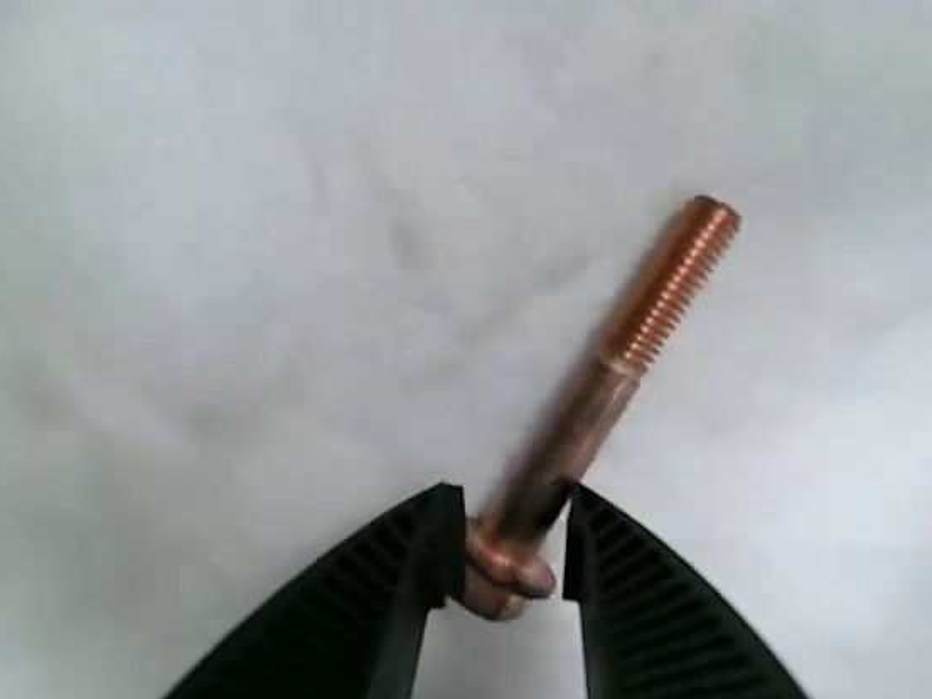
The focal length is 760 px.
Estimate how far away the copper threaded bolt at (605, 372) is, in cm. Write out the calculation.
Real size: about 8.3 cm
Opposite edges: (482, 614), (695, 197)
Size in the image = sqrt((695 - 482)^2 + (614 - 197)^2) = 468 px
Depth = focal length * real size / size in the image = 760 * 8.3 / 468 = 13.5 cm
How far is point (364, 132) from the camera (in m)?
0.122
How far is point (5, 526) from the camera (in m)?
0.138
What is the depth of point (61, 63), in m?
0.117
